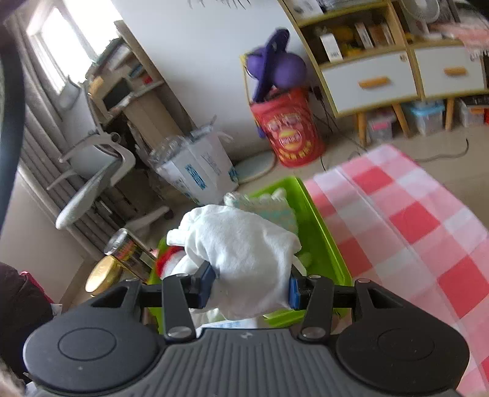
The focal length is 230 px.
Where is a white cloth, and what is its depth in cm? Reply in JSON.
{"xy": [250, 253], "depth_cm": 12.0}
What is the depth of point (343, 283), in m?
0.17
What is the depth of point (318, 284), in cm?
8.6
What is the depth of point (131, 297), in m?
0.07
